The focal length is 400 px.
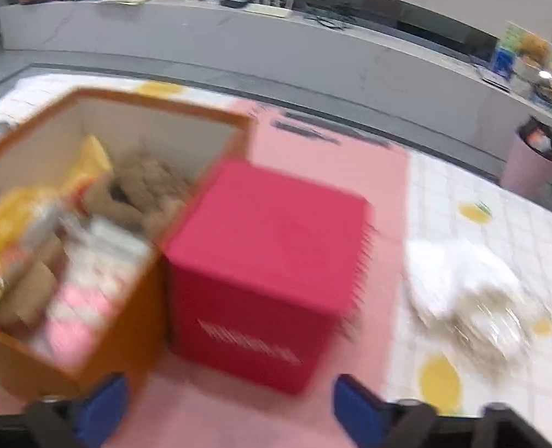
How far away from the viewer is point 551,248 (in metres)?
0.519

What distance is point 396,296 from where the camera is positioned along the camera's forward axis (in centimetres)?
40.0

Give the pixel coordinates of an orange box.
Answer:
(106, 357)

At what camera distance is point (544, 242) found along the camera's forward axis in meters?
0.525

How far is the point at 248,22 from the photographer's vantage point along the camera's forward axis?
1.612m

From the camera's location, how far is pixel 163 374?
0.976 feet

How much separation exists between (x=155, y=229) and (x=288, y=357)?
0.168 metres

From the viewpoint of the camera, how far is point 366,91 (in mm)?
1668

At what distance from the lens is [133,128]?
42.4cm

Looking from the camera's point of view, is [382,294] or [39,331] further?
[382,294]

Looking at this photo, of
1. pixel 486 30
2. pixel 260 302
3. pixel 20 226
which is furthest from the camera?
pixel 486 30

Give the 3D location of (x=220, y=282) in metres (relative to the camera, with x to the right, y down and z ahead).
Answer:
(-0.032, 0.033, 0.234)

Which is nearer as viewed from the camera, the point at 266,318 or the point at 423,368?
the point at 266,318

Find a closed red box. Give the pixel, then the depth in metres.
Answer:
(266, 274), 0.237 metres

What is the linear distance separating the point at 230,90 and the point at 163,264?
1510 mm

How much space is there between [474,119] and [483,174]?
26.0 centimetres

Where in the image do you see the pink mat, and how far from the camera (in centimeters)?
[226,438], 26.8 centimeters

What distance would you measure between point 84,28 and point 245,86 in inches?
37.68

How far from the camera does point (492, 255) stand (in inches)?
14.82

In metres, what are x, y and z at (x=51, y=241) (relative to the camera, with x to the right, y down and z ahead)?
(-0.187, 0.010, 0.307)
